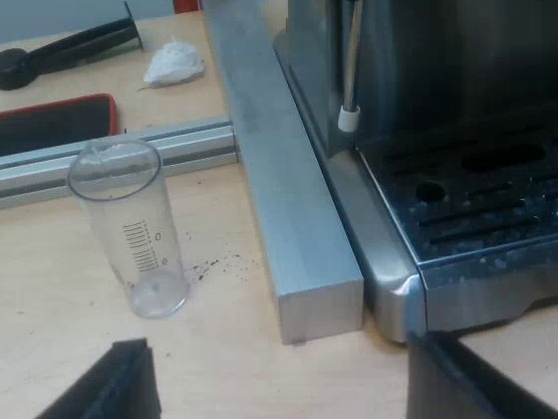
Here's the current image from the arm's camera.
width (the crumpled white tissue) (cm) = 5.2
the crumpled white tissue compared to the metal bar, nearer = metal bar
